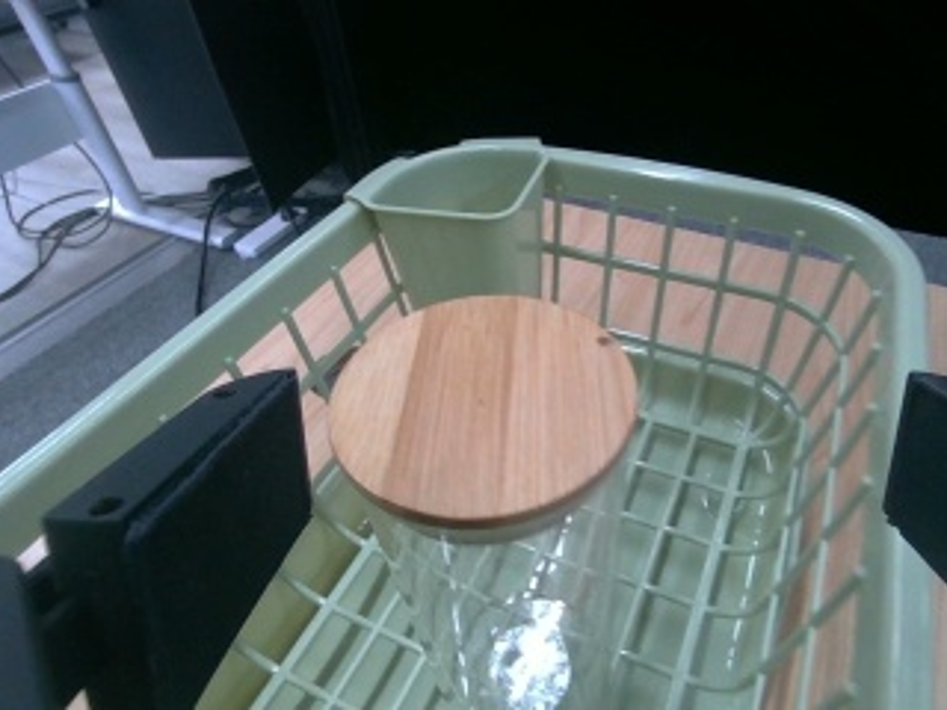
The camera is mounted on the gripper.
[request] How far off is the round wooden lid at x=486, y=409 from the green plastic basket at x=741, y=184 in meters? Digits only.
[reply] 0.192
[request] From this photo, how wide is the round wooden lid in meters? Digits only.
[reply] 0.066
[request] I'm trying to figure out if the round wooden lid or the green plastic basket is closer to the camera. Which?
[reply] round wooden lid
